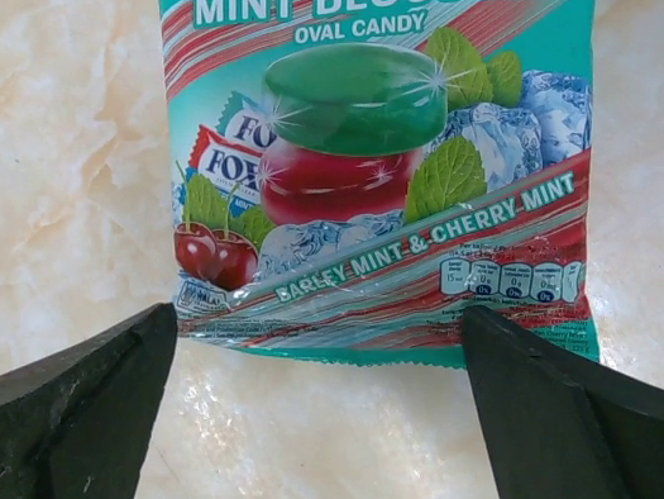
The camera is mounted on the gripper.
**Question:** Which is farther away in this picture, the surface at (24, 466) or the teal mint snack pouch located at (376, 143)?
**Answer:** The teal mint snack pouch located at (376, 143)

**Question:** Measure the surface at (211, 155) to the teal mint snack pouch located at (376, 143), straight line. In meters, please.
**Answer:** 0.047 m

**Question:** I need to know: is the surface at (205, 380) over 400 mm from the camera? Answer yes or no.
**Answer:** No

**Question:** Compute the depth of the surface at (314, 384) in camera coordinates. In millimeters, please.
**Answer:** 174 mm

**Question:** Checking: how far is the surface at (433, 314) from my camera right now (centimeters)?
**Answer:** 13.8 cm

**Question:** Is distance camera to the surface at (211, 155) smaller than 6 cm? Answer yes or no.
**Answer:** No

